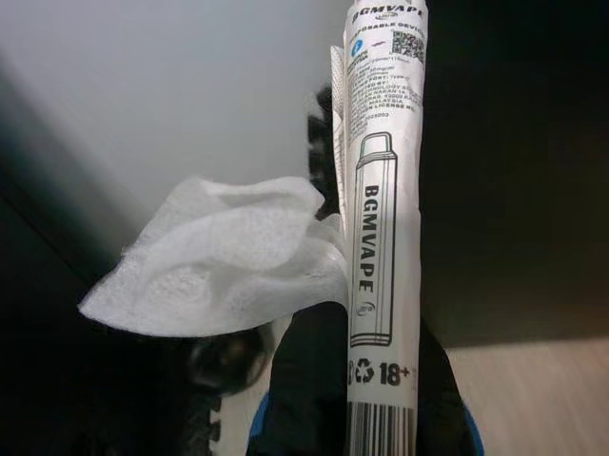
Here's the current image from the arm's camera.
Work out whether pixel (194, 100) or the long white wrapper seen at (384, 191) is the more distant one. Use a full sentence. Depth comparison of pixel (194, 100) and the long white wrapper seen at (384, 191): the farther is pixel (194, 100).
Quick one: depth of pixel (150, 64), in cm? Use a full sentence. The depth of pixel (150, 64) is 41.8 centimeters.
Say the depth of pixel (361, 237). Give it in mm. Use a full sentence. Looking through the camera, pixel (361, 237) is about 69 millimeters away.
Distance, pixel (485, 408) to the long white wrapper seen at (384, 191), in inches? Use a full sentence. The direct distance between pixel (485, 408) and the long white wrapper seen at (384, 191) works out to 31.8 inches.
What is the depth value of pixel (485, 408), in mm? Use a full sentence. Relative to the camera, pixel (485, 408) sits at a depth of 726 millimeters.
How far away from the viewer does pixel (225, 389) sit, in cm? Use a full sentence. Looking through the camera, pixel (225, 389) is about 75.4 centimeters away.
